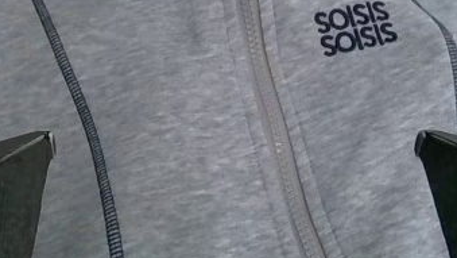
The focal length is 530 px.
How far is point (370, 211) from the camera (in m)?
0.234
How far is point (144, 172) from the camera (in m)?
0.240
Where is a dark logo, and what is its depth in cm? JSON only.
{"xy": [356, 30], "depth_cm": 29.0}
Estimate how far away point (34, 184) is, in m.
0.091
